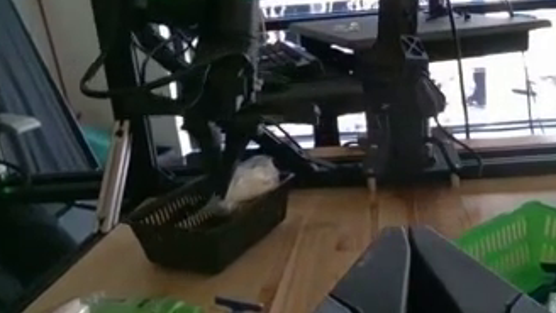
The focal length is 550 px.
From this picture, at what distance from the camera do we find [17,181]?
0.86 m

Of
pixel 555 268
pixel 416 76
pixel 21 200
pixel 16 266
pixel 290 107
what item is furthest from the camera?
pixel 16 266

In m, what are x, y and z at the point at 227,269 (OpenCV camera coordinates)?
(-0.047, 0.111, 0.552)

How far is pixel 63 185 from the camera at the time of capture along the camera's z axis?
0.84 metres

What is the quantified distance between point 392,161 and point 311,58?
1.796ft

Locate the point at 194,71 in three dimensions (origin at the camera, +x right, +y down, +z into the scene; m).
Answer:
(-0.074, -0.077, 0.517)

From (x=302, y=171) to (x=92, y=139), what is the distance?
3.15 meters

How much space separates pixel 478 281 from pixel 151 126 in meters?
0.73

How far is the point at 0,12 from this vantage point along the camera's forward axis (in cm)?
305.2

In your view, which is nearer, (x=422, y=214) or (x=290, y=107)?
(x=422, y=214)

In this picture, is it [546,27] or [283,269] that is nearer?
[283,269]

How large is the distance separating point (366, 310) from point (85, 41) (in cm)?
362.8

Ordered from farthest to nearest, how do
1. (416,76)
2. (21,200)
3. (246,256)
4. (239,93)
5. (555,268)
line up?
(21,200) > (416,76) > (246,256) > (239,93) > (555,268)

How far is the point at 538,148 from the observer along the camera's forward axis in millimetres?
726

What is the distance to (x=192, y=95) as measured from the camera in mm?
529

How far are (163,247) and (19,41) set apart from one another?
2976 millimetres

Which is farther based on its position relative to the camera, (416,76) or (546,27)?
(546,27)

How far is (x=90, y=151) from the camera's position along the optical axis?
11.793ft

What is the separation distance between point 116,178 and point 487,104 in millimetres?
2687

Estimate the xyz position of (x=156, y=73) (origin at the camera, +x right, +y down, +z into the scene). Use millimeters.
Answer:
(-158, -111, 763)

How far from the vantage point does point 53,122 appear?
3272mm

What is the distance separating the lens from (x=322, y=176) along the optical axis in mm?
738

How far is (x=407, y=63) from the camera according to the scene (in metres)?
0.65
